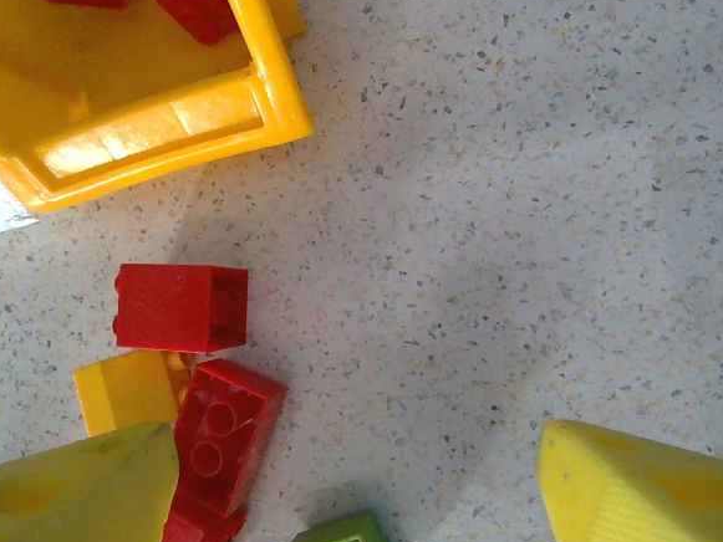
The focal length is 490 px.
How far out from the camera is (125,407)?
0.592ft

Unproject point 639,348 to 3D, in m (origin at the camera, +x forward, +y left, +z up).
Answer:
(0.171, -0.097, -0.027)

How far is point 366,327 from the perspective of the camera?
7.53 inches

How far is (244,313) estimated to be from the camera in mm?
200

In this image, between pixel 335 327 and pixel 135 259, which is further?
pixel 135 259

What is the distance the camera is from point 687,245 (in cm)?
16.9

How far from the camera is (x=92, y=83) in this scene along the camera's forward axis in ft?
0.71

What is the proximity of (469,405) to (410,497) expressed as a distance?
4.2 centimetres

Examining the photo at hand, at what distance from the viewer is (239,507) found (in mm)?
194

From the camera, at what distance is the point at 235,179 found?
20.6 centimetres

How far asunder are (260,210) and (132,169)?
0.05 metres

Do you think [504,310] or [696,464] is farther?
[504,310]

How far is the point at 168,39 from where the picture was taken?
0.21 m

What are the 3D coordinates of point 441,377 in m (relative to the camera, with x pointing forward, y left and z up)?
(0.185, -0.030, -0.040)

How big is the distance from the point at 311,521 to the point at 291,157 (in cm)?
14.7

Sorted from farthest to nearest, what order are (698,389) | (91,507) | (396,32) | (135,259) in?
(135,259), (396,32), (698,389), (91,507)

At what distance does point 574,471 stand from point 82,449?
80 millimetres
